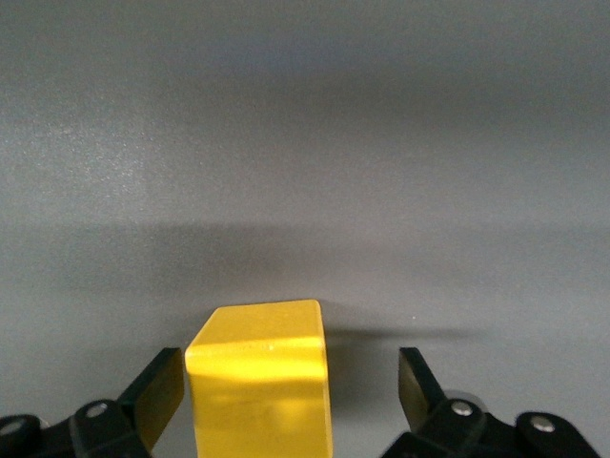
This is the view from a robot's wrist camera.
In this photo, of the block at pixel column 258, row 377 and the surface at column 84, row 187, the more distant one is the surface at column 84, row 187.
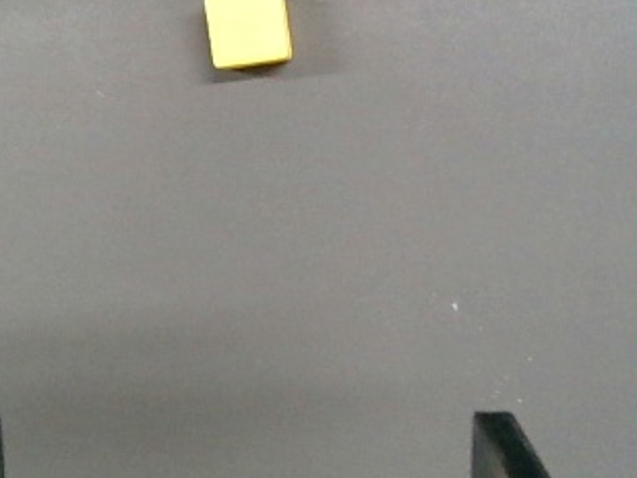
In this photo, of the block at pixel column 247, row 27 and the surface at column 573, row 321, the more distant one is the surface at column 573, row 321.
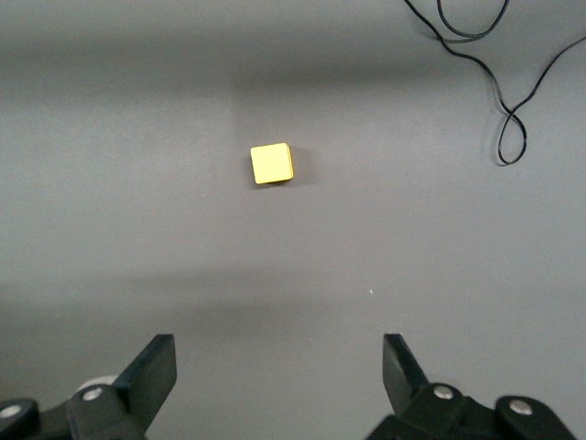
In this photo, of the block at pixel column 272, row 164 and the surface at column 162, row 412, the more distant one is the surface at column 162, row 412.
